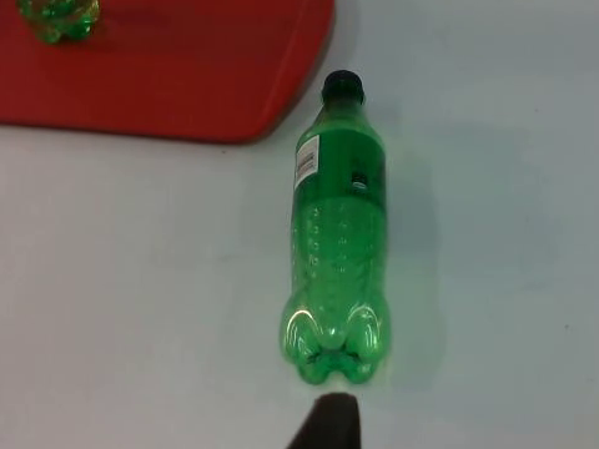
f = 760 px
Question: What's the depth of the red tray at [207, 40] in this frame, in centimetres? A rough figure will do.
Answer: 65 cm

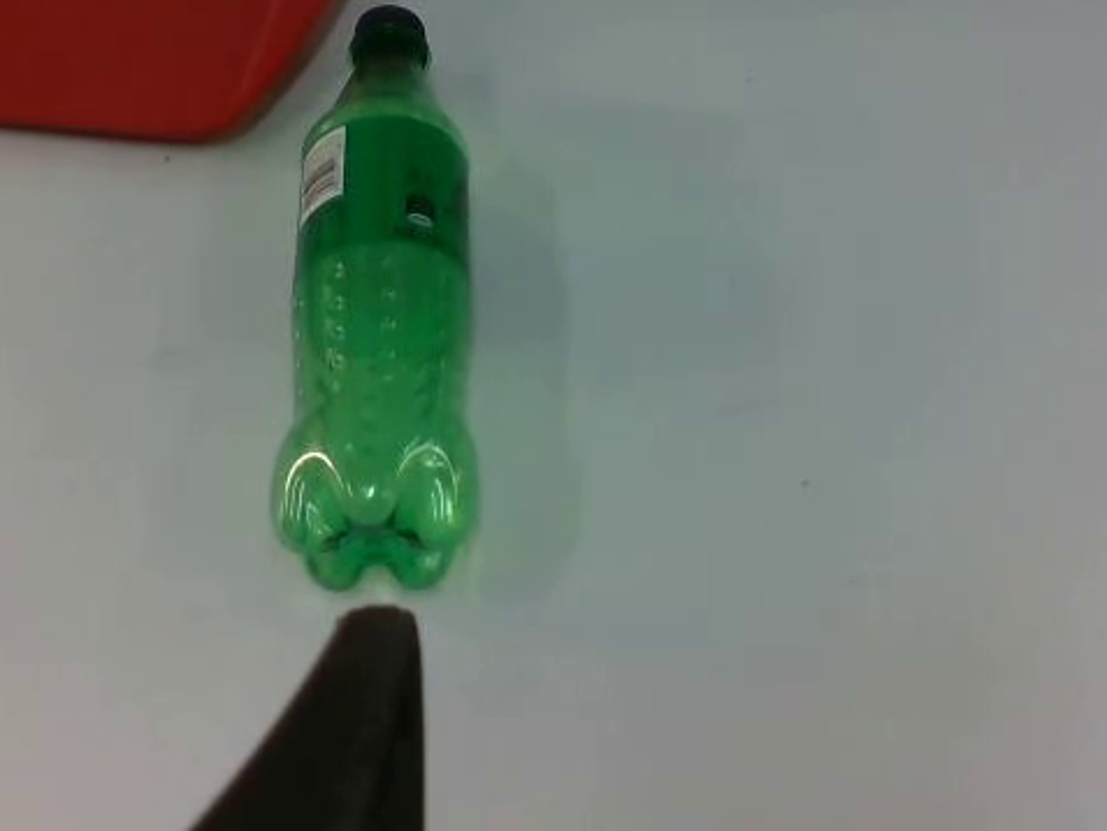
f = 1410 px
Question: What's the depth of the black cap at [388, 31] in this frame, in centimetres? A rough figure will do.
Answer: 55 cm

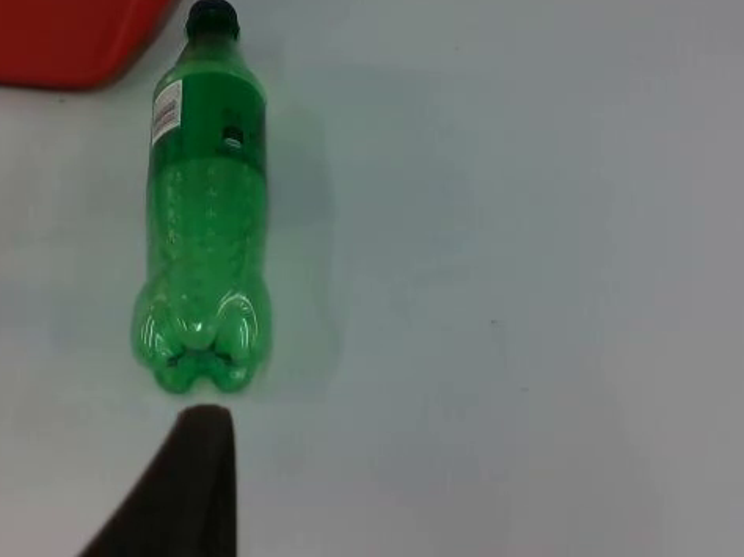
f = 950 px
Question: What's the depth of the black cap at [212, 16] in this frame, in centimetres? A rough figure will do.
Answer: 55 cm

